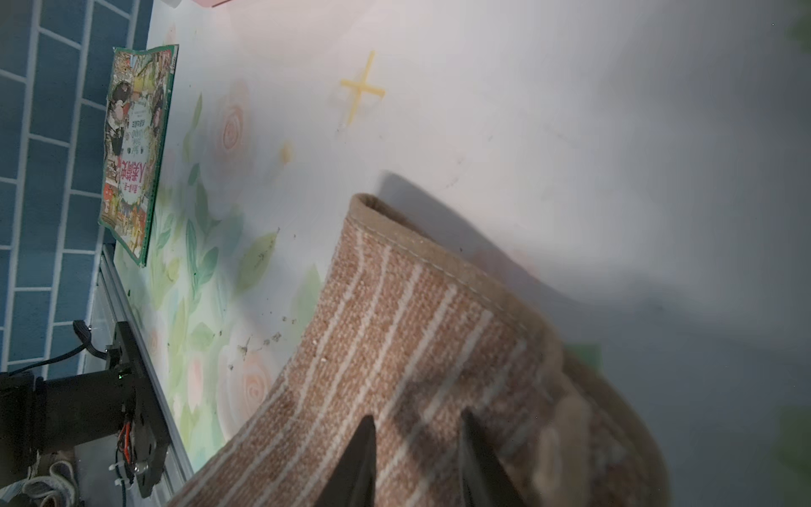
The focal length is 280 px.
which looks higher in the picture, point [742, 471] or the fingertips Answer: The fingertips.
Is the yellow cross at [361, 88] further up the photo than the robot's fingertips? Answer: Yes.
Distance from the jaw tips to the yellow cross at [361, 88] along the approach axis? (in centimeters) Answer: 9 centimeters.
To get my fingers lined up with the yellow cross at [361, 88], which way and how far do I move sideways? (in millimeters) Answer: Left by 23 millimeters.
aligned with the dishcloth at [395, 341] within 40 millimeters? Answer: Yes.
